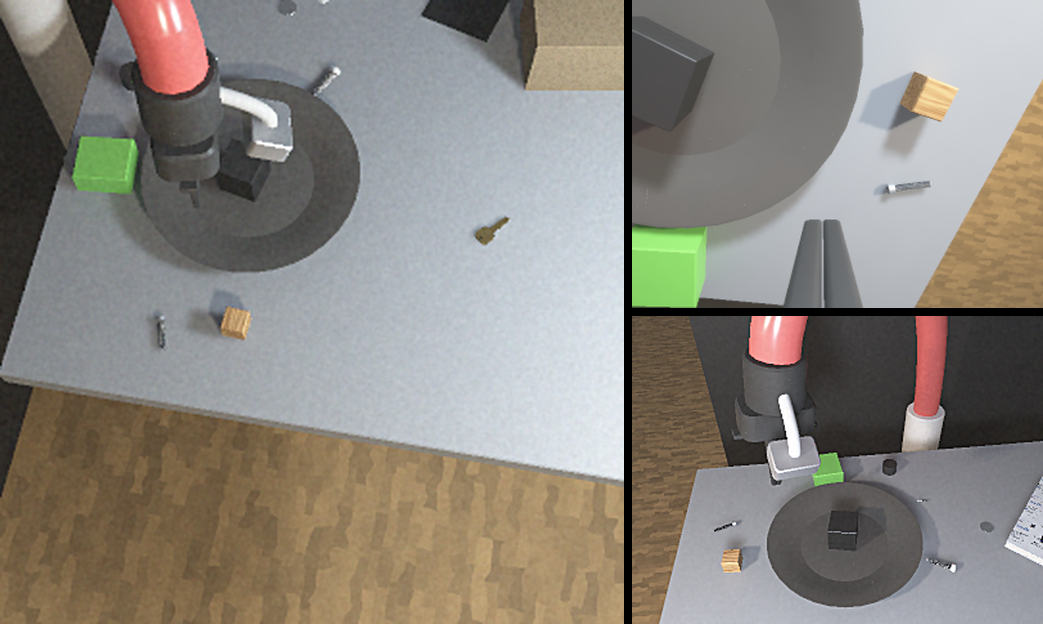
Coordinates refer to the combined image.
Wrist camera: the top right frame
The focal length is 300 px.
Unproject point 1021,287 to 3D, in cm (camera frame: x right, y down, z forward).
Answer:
(106.8, 78.4, 178.2)

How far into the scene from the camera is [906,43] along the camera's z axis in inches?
8.68

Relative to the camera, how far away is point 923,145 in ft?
0.849

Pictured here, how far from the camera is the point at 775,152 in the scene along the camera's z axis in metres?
0.226

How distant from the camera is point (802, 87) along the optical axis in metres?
0.212

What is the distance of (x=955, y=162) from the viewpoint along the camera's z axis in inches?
10.65

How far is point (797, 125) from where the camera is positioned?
0.220m

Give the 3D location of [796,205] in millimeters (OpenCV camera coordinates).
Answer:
(-38, 46, 263)

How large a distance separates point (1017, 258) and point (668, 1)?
6.432 ft

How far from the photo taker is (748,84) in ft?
0.688

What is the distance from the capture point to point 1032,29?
9.13 inches

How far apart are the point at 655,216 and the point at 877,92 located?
0.642 feet
